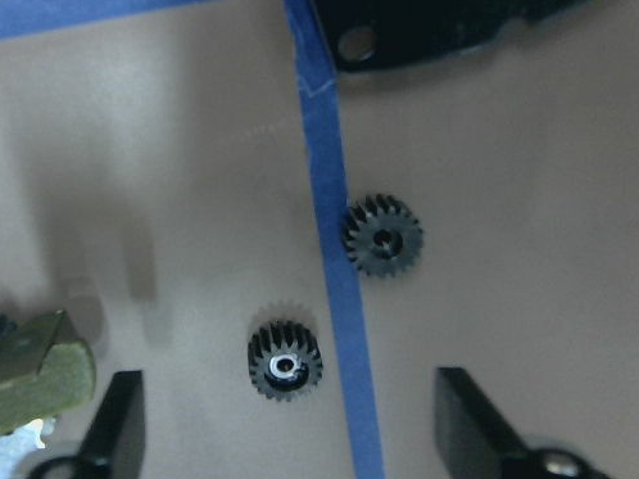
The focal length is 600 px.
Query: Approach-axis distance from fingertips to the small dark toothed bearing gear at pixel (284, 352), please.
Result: 14mm.
